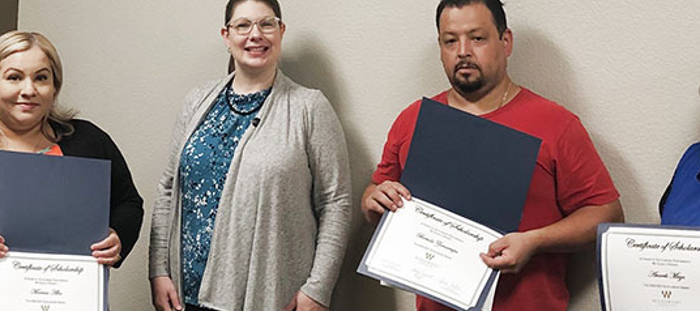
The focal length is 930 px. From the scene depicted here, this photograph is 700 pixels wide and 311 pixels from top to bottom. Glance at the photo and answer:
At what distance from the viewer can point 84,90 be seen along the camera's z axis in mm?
3209

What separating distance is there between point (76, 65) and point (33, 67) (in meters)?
1.18

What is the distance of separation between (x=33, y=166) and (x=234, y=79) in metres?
0.63

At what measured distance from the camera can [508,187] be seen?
1964 millimetres

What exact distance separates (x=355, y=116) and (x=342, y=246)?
45 centimetres

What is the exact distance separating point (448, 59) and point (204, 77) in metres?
1.05

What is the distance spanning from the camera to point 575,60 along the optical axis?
2.34 m

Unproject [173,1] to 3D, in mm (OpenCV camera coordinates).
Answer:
(-572, -496, 2972)

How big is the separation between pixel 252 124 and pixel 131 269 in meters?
1.05

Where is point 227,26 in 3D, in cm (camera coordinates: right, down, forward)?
(-31, -33, 235)

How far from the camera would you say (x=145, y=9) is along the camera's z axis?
3.04m

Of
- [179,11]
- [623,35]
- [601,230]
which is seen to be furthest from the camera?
[179,11]

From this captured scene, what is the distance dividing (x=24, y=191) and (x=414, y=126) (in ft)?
2.95

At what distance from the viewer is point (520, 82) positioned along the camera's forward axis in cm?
240

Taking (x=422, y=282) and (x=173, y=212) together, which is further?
(x=173, y=212)

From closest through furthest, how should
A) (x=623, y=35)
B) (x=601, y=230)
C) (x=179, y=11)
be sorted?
(x=601, y=230)
(x=623, y=35)
(x=179, y=11)

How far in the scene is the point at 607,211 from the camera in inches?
82.2

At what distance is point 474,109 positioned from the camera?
2.17 metres

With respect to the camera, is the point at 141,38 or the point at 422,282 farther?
the point at 141,38

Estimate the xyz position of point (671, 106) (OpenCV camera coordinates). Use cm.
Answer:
(74, -11, 223)

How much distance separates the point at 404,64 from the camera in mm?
2565

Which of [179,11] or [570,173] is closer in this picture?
[570,173]

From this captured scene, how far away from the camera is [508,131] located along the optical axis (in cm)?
195
